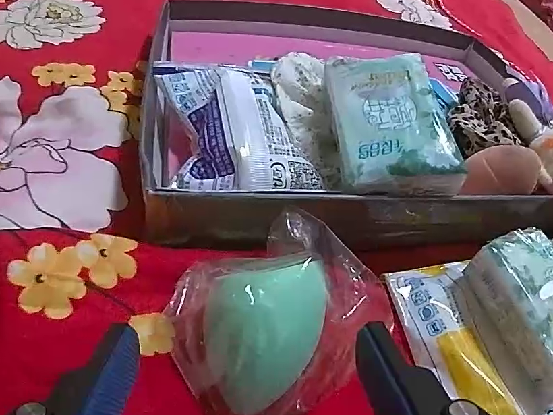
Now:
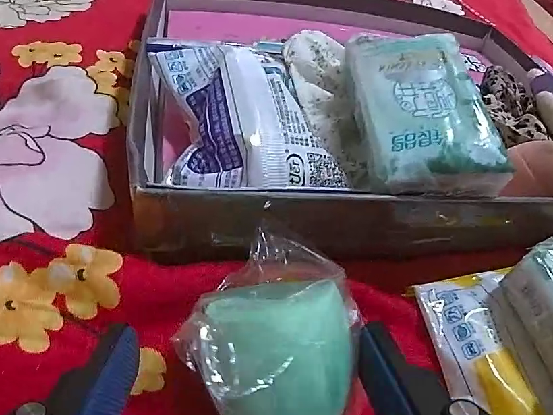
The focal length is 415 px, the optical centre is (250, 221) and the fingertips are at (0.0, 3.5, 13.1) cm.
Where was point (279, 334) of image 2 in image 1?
[270, 316]
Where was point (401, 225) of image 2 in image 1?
[374, 221]
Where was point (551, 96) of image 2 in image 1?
[522, 103]
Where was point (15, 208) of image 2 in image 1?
[44, 208]
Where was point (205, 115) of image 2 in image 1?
[204, 130]
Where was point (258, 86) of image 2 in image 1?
[248, 105]
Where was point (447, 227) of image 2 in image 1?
[416, 223]
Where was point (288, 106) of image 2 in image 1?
[273, 122]
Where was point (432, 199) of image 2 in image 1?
[399, 198]
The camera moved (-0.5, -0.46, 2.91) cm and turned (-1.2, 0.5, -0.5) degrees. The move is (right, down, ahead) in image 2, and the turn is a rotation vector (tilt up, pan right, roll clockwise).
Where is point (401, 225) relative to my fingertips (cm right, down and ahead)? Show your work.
In image 1: (374, 221)
Lens distortion: too large to triangulate
Estimated depth ~ 14.0 cm
Right of the camera ~ 5.3 cm
Down from the camera ~ 0.2 cm
Offset = (right, down, depth) - fingertips = (5.3, 0.2, 14.0) - (0.0, 3.5, 13.1) = (5.3, -3.3, 0.9) cm
Between the fingers? no
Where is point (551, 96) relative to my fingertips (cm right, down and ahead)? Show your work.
In image 1: (522, 103)
Lens distortion: too large to triangulate
Estimated depth ~ 20.4 cm
Right of the camera ~ 19.2 cm
Down from the camera ~ -8.0 cm
Offset = (right, down, depth) - fingertips = (19.2, -8.0, 20.4) - (0.0, 3.5, 13.1) = (19.2, -11.5, 7.3) cm
Between the fingers? no
